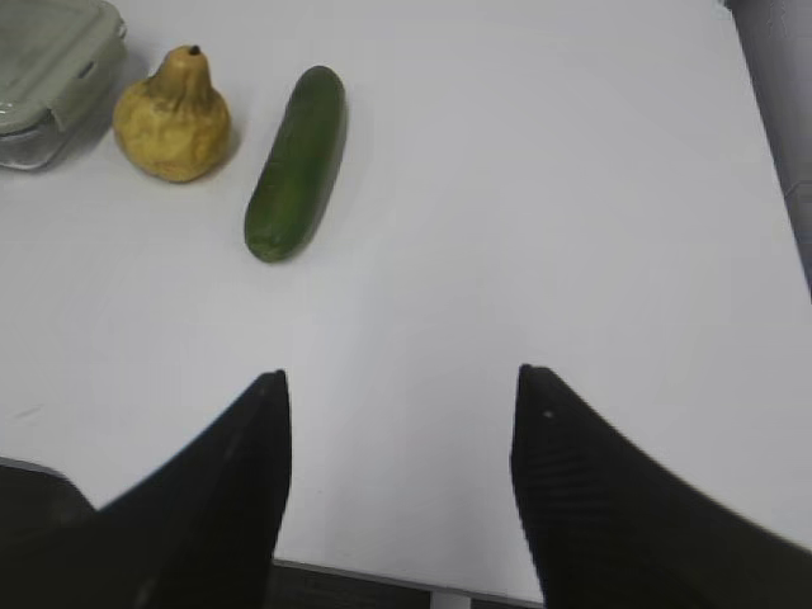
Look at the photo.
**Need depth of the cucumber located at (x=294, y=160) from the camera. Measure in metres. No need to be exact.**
0.40 metres

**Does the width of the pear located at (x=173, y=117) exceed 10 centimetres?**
no

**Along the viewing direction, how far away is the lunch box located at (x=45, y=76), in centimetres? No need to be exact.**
39 centimetres

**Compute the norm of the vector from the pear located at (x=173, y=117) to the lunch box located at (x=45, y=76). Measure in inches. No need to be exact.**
3 inches

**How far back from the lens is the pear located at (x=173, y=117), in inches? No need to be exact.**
15 inches

